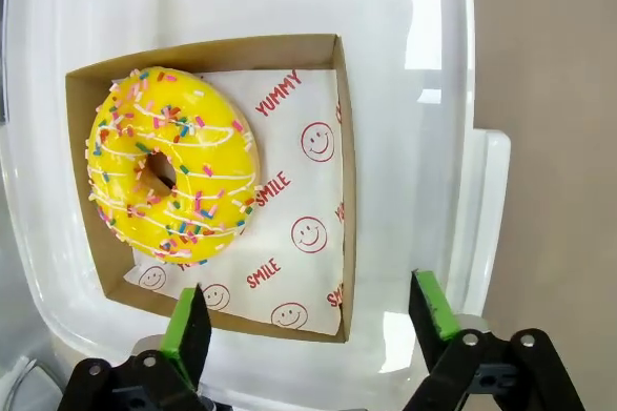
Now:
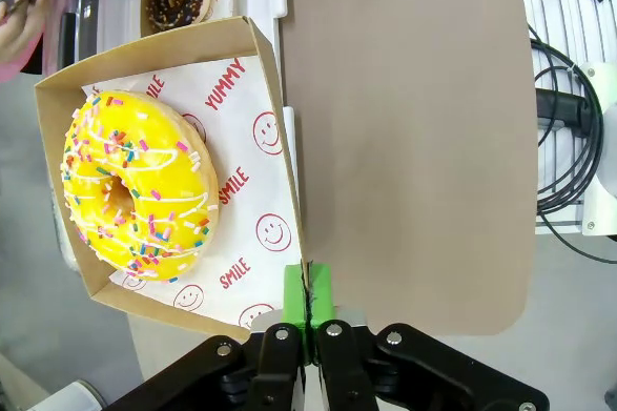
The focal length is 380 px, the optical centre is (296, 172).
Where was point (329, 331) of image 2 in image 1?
on the gripper
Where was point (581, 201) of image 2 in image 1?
out of view
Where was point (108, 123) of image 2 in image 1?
moved
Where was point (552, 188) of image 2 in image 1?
out of view
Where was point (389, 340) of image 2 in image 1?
on the gripper
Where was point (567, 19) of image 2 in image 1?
out of view
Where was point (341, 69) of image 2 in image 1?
[593, 59]
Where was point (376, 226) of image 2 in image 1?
[574, 358]
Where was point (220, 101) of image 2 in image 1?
moved
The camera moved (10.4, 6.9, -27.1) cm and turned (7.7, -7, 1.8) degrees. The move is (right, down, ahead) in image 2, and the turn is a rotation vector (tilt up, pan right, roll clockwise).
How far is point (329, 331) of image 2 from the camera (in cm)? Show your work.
In image 1: it moves with the camera, so can't triangulate
Depth by eye ≈ 10.8 cm
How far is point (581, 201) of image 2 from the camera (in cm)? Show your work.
In image 1: out of view, so can't triangulate
Depth by eye ≈ 42.2 cm
